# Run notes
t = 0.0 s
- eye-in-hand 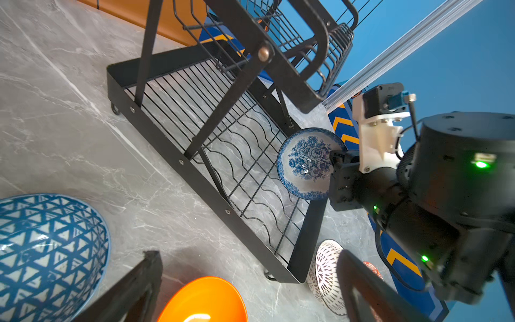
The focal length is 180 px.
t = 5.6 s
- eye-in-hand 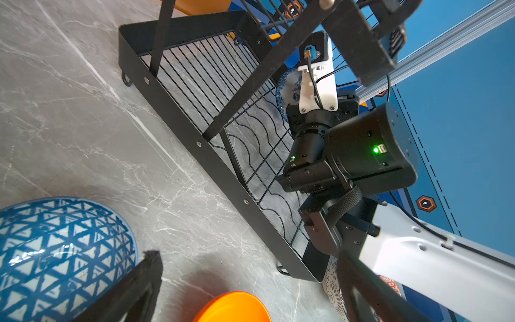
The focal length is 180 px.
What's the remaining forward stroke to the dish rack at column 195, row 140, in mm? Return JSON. {"estimate_mm": 174}
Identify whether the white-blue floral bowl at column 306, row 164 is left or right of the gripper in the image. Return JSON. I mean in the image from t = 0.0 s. {"estimate": "right"}
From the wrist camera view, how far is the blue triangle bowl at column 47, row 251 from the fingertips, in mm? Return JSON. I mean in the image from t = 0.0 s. {"estimate_mm": 239}
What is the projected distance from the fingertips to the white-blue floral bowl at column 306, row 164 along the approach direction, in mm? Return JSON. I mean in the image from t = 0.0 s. {"estimate_mm": 229}
